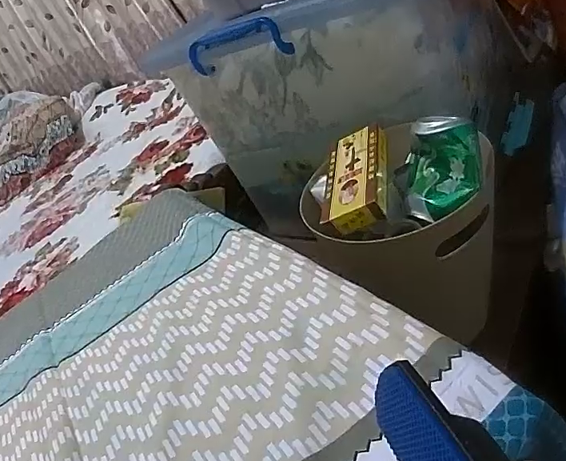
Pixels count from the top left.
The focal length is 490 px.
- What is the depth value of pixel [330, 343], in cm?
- Roughly 34.2 cm.
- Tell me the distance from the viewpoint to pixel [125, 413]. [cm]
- Roughly 35.4 cm.
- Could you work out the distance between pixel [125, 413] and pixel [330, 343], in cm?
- Roughly 16.8 cm.
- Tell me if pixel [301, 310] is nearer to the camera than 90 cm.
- Yes.
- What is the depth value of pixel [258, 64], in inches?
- Roughly 24.2 in.
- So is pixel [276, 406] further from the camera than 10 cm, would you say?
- Yes.
